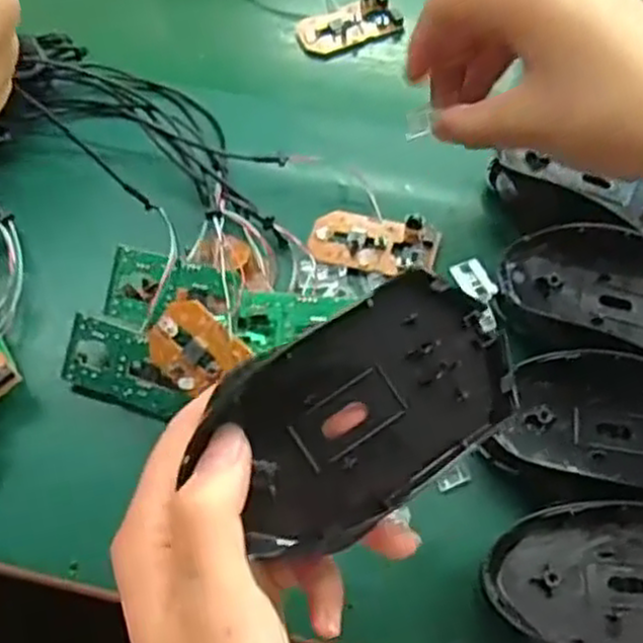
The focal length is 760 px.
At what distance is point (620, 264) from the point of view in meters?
0.38

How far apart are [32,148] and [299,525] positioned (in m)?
0.31

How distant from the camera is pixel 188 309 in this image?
362 millimetres

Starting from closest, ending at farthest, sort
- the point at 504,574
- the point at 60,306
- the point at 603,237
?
the point at 504,574, the point at 603,237, the point at 60,306

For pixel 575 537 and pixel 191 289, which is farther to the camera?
pixel 191 289

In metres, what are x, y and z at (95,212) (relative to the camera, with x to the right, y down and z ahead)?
(-0.135, -0.065, 0.453)

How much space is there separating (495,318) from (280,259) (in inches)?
4.65

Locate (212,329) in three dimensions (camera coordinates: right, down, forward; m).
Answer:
(-0.051, 0.004, 0.356)

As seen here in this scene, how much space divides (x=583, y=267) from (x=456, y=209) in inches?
3.42

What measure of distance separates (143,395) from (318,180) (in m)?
0.17

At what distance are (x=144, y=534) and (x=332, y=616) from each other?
2.67 inches

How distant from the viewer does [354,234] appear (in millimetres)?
410

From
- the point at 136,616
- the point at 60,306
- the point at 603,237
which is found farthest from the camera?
the point at 60,306

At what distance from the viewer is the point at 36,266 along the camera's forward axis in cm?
42.9

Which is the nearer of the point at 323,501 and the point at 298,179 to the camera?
the point at 323,501

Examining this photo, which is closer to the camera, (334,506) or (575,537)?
(334,506)

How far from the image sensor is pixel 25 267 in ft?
1.40

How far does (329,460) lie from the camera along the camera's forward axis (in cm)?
24.7

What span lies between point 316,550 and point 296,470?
0.03 metres

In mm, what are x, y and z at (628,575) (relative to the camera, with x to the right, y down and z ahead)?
(127, 106, 313)

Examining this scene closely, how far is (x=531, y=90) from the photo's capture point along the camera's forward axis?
280 millimetres

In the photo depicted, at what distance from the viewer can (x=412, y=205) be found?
0.44 meters

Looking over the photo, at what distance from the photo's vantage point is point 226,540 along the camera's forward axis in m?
0.22
